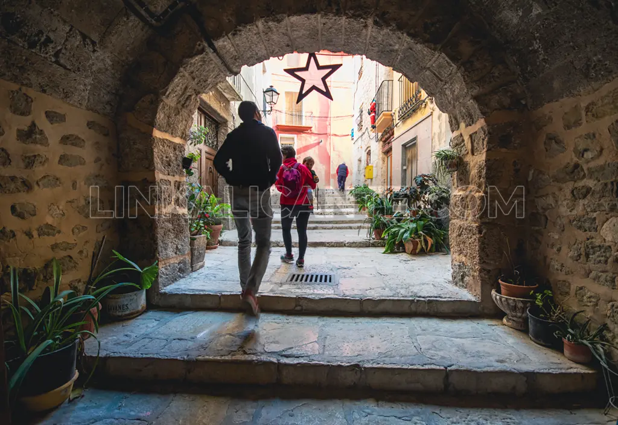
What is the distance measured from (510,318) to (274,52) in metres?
2.95

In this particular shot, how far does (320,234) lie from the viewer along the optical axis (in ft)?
18.3

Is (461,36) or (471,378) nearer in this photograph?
(471,378)

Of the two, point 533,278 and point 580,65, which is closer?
point 580,65

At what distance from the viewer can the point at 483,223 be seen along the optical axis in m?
2.24

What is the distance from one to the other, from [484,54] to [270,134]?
5.63ft

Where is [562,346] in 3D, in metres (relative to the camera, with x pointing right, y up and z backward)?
(1.59, -0.84, -1.77)

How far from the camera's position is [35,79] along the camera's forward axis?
176 cm

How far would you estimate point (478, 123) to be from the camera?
225 centimetres

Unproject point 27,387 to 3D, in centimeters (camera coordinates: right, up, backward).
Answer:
(-140, -87, -140)

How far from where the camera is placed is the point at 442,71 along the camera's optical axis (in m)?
2.31

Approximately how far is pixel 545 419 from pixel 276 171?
6.87ft

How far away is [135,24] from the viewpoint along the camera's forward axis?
2111 mm

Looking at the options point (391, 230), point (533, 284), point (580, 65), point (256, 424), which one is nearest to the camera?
point (256, 424)

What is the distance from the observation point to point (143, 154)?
2406 millimetres

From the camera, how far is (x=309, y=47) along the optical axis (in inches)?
101

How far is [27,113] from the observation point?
1.74 metres

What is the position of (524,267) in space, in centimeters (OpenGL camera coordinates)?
(169, -43, -222)

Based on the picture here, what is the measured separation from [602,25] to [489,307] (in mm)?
1894

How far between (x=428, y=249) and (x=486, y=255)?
6.01 ft

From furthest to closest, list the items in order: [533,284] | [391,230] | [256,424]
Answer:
1. [391,230]
2. [533,284]
3. [256,424]

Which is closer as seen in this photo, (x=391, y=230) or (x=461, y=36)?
(x=461, y=36)

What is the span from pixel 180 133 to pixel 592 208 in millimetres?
3187
